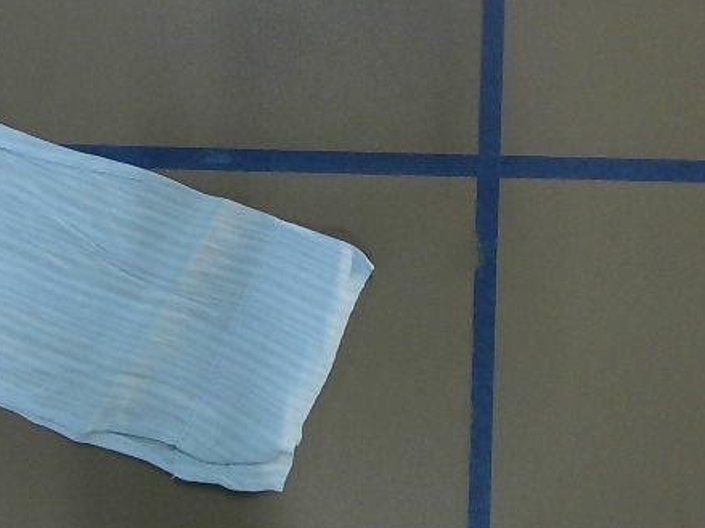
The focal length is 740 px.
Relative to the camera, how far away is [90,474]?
325 millimetres

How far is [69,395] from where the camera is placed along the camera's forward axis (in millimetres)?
322

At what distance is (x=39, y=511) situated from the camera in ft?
1.058

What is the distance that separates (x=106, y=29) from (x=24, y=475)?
8.05 inches

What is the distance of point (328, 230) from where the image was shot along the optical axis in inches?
13.14

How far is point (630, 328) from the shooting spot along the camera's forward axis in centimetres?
33.9

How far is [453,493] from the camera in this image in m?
0.333

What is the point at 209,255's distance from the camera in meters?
0.328

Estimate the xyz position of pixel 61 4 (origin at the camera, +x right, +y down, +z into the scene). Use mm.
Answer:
(-132, -118, 329)

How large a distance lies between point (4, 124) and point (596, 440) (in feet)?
0.987

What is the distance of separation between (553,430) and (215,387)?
0.494 ft

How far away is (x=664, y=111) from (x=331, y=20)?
0.154 metres

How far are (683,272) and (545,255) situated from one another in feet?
0.202

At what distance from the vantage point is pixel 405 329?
33.4cm

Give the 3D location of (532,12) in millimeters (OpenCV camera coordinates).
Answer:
(80, -113, 340)

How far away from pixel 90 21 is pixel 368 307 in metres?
0.181

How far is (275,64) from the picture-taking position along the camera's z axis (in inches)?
13.14

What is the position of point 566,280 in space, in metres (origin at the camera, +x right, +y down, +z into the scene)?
(0.095, 0.007, 0.338)
